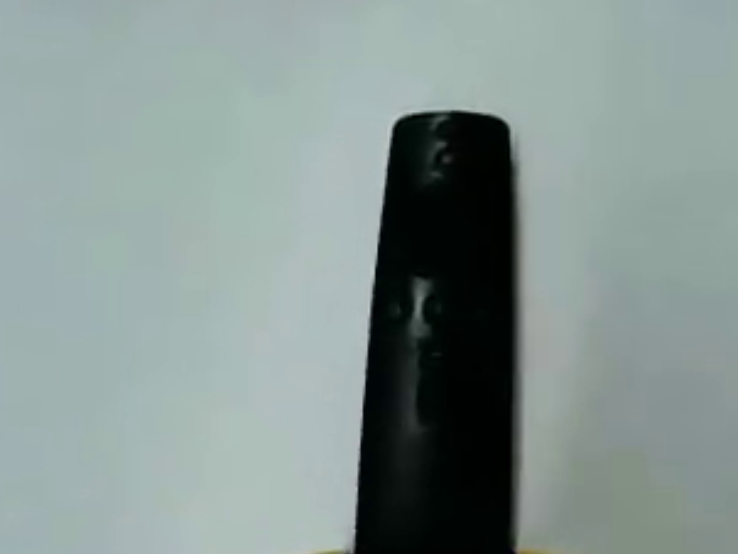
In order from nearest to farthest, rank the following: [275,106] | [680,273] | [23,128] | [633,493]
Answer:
[633,493], [680,273], [275,106], [23,128]

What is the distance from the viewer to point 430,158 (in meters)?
0.14

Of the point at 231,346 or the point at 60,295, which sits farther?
the point at 60,295

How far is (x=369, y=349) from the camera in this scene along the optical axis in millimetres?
130

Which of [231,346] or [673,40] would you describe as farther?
[673,40]

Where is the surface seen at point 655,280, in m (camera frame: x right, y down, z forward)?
(0.084, 0.001, 0.137)

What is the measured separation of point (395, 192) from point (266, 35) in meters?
0.12

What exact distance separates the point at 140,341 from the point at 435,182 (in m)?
0.11

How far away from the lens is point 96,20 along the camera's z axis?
24.8 centimetres

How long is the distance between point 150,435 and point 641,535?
144 millimetres

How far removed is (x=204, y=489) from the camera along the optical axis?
0.14 meters

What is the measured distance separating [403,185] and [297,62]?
0.10m

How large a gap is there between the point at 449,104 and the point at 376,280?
78mm

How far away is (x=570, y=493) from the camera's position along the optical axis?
119 mm

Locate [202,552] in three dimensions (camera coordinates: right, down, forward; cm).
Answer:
(-5.0, 7.8, 12.9)

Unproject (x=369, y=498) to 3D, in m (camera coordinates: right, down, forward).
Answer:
(-0.001, 0.052, 0.114)

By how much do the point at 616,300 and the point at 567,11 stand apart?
13.1 centimetres

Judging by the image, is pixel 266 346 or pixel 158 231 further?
pixel 158 231

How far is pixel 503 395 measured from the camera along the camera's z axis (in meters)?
0.12

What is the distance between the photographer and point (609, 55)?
17.4 cm

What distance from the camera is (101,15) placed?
9.80 inches

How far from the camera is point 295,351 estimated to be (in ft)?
0.48

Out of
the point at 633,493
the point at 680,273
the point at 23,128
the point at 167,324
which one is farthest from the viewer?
the point at 23,128
